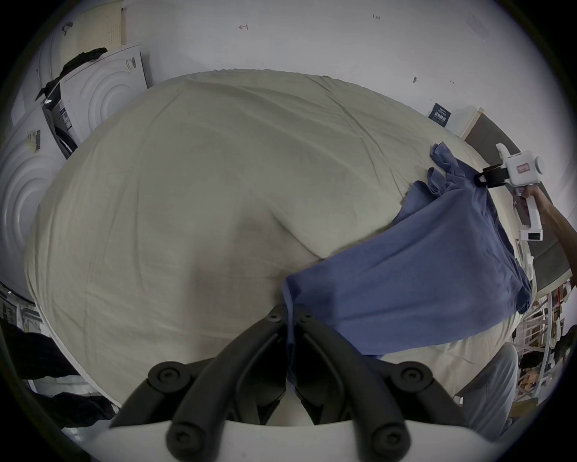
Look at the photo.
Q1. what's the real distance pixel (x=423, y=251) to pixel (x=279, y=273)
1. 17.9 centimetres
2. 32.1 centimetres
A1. 1.

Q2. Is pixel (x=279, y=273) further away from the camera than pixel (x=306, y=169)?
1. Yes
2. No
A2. 2.

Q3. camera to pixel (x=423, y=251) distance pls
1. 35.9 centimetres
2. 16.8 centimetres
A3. 2.

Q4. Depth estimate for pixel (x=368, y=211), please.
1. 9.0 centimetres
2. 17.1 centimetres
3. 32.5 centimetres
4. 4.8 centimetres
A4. 2.

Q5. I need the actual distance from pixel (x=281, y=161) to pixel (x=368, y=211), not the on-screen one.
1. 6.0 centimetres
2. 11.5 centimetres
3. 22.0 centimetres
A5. 2.

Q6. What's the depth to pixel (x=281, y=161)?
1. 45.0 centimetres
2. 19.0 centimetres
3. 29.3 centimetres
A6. 2.

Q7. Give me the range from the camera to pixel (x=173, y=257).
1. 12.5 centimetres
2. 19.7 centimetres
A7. 1.

